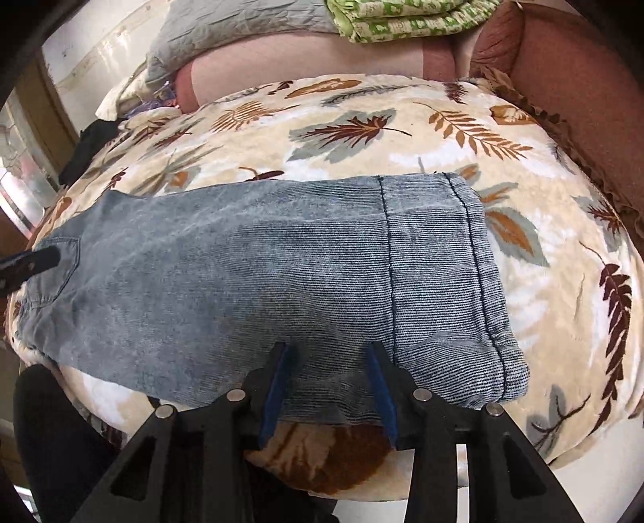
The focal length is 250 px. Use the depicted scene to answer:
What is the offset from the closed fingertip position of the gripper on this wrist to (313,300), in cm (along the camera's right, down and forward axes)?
(-0.8, -2.8, 0.1)

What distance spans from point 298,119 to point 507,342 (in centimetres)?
35.4

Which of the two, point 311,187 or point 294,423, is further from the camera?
point 311,187

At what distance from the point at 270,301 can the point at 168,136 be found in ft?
1.703

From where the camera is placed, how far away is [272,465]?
113 millimetres

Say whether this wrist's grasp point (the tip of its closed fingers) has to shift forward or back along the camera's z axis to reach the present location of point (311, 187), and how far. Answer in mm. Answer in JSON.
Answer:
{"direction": "forward", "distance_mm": 40}

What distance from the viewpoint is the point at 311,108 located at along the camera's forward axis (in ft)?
1.022

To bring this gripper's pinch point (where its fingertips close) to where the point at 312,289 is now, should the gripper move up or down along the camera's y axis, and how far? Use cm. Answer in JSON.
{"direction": "up", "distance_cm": 3.4}

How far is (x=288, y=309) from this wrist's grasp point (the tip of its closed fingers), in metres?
0.031

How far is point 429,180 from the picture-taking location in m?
0.156

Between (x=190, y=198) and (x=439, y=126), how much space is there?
308 mm

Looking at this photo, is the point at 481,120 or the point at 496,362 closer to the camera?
the point at 496,362

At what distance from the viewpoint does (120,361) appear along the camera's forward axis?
4.99 inches

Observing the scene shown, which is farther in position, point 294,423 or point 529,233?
point 529,233

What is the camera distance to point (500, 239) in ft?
0.477

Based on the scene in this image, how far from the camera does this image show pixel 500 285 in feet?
0.371

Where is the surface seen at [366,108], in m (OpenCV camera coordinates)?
(0.059, -0.258, 0.293)

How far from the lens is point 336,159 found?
22.3cm

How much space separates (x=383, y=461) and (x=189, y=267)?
0.549 ft

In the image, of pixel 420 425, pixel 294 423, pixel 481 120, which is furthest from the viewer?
pixel 481 120

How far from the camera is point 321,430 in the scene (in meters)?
0.113

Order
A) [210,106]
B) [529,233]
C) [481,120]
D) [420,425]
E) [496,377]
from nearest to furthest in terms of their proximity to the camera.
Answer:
[420,425] < [496,377] < [529,233] < [481,120] < [210,106]

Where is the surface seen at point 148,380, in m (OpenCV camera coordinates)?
(-0.118, 0.064, 0.123)

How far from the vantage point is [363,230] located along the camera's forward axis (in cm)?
14.3

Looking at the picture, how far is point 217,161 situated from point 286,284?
0.765 ft

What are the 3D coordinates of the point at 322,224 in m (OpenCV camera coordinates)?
(-0.003, -0.037, 0.149)

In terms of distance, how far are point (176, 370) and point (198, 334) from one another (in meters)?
0.028
